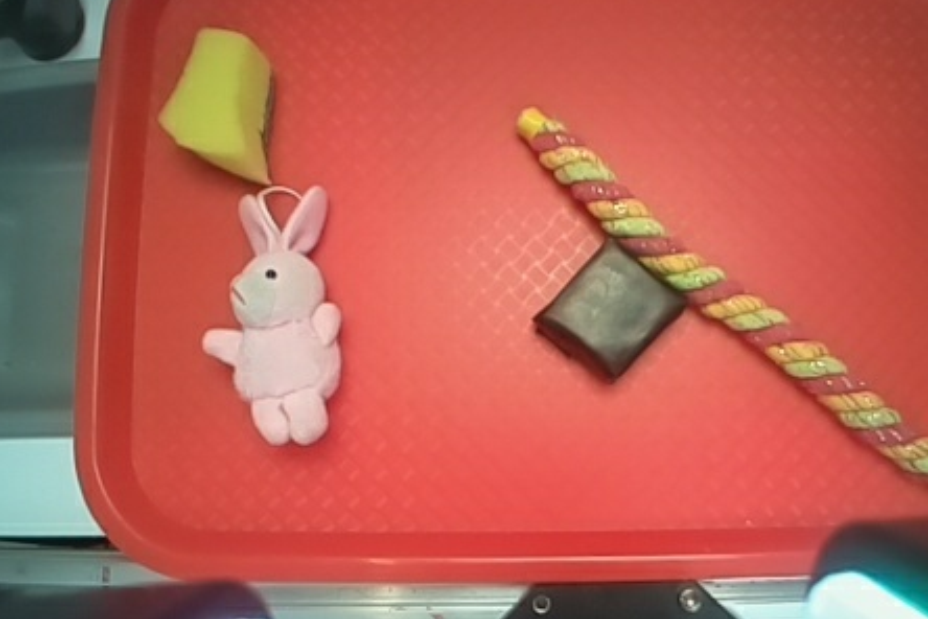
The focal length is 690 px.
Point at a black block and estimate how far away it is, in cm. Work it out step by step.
Pixel: (607, 310)
Opposite edges: (570, 356), (647, 273)
Apparent span = sqrt((647 - 570)^2 + (356 - 273)^2) = 113 px
Actual span: about 4.7 cm
Distance = focal length * actual span / apparent span = 690 * 4.7 / 113 = 28.7 cm
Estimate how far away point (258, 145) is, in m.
0.299
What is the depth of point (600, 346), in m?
0.285
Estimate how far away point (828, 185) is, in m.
0.313
